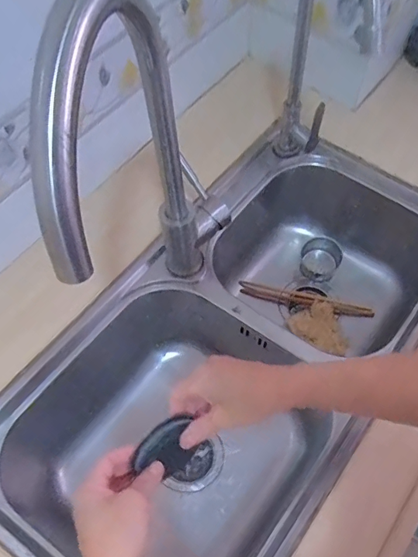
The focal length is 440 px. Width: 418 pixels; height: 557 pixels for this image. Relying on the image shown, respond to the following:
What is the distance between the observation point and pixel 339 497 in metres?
0.417

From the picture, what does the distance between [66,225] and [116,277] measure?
35.6cm

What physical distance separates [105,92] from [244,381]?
16.80 inches

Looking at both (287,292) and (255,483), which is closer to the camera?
(255,483)

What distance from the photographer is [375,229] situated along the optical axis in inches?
28.55

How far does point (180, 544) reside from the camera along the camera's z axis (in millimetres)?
567

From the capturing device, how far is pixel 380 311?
732 mm

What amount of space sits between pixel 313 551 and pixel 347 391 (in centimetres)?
17.8

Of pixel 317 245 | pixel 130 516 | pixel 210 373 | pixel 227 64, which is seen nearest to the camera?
pixel 130 516

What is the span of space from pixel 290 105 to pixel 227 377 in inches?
17.64

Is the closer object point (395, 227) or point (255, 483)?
point (255, 483)

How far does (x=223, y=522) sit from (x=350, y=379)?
0.353 meters

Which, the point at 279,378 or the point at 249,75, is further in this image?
the point at 249,75

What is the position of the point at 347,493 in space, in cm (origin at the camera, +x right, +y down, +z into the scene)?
(14.6, 22.6, 41.7)

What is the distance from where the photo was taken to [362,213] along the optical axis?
2.389ft

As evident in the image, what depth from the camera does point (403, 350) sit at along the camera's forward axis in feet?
1.773

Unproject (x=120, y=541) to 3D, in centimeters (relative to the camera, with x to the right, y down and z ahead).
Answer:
(-7.2, 21.3, 32.9)

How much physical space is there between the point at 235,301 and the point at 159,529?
1.117 feet

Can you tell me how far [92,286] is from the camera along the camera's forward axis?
2.036ft

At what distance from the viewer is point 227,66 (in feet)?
3.000

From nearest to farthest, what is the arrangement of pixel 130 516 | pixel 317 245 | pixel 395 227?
pixel 130 516
pixel 395 227
pixel 317 245

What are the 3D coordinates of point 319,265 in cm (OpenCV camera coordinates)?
(20.3, -1.8, 79.8)

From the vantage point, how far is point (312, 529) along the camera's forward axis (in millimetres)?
409
